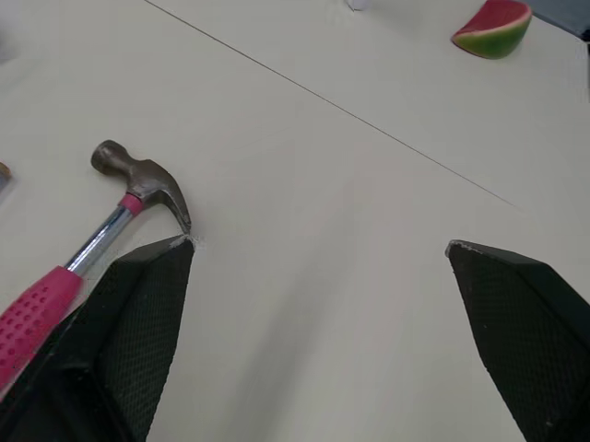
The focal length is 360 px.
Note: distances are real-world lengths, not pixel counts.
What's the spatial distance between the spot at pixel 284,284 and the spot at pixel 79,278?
Approx. 10.7 cm.
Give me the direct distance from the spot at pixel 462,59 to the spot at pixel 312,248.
Approx. 33.4 cm.
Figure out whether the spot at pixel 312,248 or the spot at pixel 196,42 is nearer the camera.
The spot at pixel 312,248.
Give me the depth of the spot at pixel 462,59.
Approx. 41.5 cm.
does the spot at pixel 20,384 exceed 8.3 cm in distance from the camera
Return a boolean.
False
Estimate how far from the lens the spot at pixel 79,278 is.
Approx. 17.7 cm.
